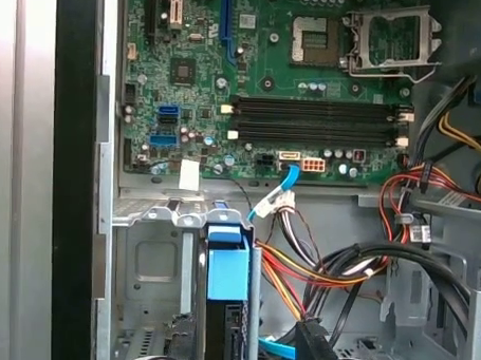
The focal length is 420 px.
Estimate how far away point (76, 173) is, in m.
0.195
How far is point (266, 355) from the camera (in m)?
0.318
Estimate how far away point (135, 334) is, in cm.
35.2
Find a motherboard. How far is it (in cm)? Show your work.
Position in the image: (281, 41)
Opposite edges: (126, 55), (431, 55)
Size in the image = 431 − 126 = 305 px
Physical size ≈ 24.7 cm
Distance = focal length × physical size ÷ size in the image = 420 × 24.7 ÷ 305 = 34.0 cm
